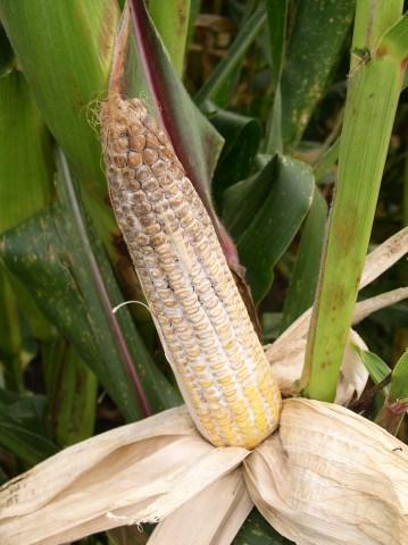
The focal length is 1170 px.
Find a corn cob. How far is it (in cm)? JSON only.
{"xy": [186, 283], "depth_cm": 55.5}
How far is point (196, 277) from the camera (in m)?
0.557
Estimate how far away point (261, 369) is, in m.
0.599
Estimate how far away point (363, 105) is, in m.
0.512
